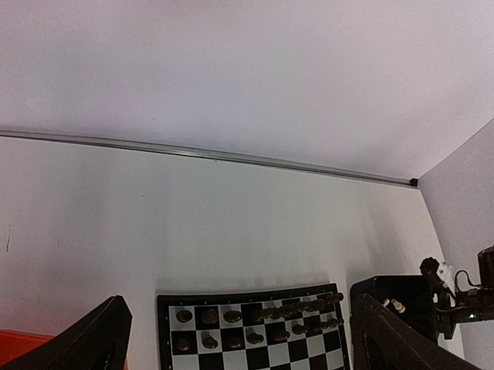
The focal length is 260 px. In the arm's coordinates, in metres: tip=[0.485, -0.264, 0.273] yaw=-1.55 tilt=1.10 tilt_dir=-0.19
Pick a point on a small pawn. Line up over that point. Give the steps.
Small pawn: pixel (255, 338)
Going straight down, the gripper lands at: (163, 331)
Offset right in the image: about 0.113 m
Offset up in the image: about -0.004 m
Image right, in the arm's axes = (cos(yaw), sin(yaw)) = (cos(-1.55), sin(-1.55)) = (0.021, -1.000)
Image up, in the arm's axes = (-sin(yaw), cos(yaw)) = (1.000, 0.021)
Move = offset right * image right + offset up * image up = 0.113 * (0.021, -1.000) + (-0.004) * (1.000, 0.021) = (-0.002, -0.113) m
Target = tip + move = (0.485, -0.264) + (-0.002, -0.113) = (0.483, -0.377) m
Length of the move = sqrt((-0.002)^2 + (-0.113)^2) = 0.113 m
Lined up before the move (within 0.02 m)? 0.113 >= 0.02, so no
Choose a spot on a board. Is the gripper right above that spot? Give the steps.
Board: pixel (311, 351)
Going straight down, the gripper lands at: (163, 331)
Offset right in the image: about 0.209 m
Offset up in the image: about -0.027 m
Image right, in the arm's axes = (cos(yaw), sin(yaw)) = (cos(-1.55), sin(-1.55)) = (0.021, -1.000)
Image up, in the arm's axes = (-sin(yaw), cos(yaw)) = (1.000, 0.021)
Move = offset right * image right + offset up * image up = 0.209 * (0.021, -1.000) + (-0.027) * (1.000, 0.021) = (-0.023, -0.210) m
Target = tip + move = (0.485, -0.264) + (-0.023, -0.210) = (0.462, -0.474) m
Length of the move = sqrt((-0.023)^2 + (-0.210)^2) = 0.211 m
Lined up (within 0.02 m)? 0.211 >= 0.02, so no
